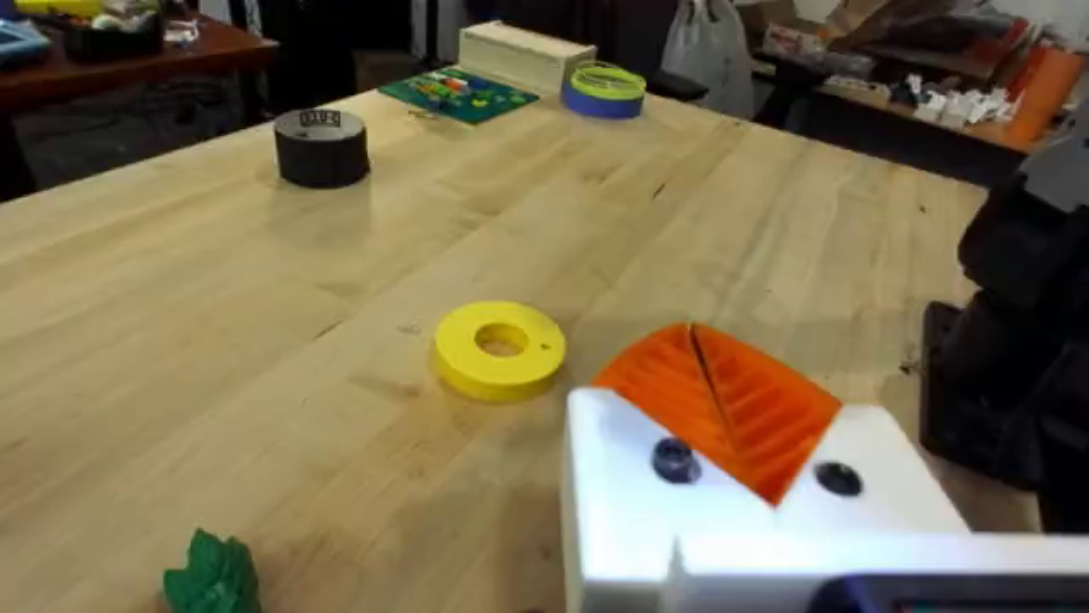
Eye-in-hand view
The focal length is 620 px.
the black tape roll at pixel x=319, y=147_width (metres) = 0.08
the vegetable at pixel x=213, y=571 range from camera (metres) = 0.26
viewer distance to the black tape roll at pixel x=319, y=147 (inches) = 23
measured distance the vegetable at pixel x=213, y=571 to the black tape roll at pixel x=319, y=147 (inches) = 16
